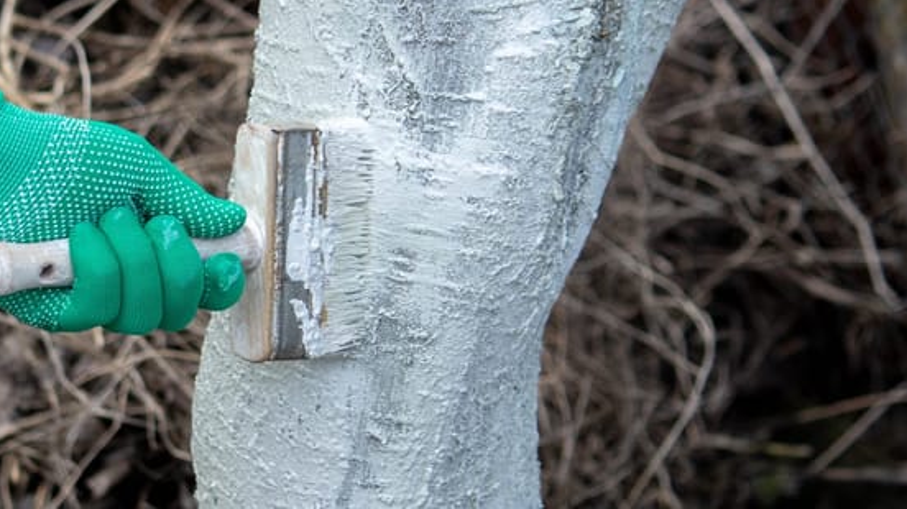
Query: Tell me the distance from the camera to the paintbrush. A rough figure will do.
Result: Its depth is about 89 centimeters.
Query: What's the distance from my viewpoint to the wooden brush handle? A rough figure will do.
Result: The depth is 84 centimeters.
Query: what length is the brush bristles
A rough figure will do.
Result: I'd guess 12 centimeters.
